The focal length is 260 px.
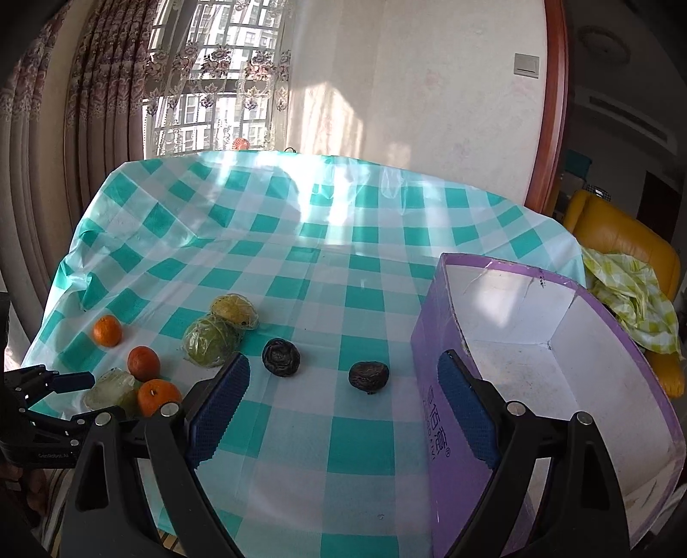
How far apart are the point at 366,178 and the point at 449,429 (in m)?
0.580

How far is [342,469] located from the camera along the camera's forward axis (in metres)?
0.177

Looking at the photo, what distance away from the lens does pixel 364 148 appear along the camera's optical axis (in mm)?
1144

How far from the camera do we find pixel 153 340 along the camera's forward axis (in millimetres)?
256

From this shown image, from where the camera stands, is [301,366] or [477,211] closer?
[301,366]

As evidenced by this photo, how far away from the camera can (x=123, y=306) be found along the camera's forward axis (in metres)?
0.282

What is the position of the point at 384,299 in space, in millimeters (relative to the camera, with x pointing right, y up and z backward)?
(58, -22, -394)

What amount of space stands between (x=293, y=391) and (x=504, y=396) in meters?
0.236

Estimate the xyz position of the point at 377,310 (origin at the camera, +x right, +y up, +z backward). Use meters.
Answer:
(0.045, -0.035, -0.369)

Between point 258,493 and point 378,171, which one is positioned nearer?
point 258,493

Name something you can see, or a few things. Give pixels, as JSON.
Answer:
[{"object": "green checked cloth", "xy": [635, 301]}, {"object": "yellow armchair", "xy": [623, 231]}, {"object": "purple box", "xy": [433, 326]}]

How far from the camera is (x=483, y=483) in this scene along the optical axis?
0.306 feet

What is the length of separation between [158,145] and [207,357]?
126.9 cm

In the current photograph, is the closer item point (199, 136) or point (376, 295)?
point (376, 295)

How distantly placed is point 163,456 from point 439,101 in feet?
3.638

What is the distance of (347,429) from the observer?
21.2 centimetres

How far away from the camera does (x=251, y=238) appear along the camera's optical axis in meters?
0.524

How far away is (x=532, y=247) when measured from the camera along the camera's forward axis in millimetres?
380
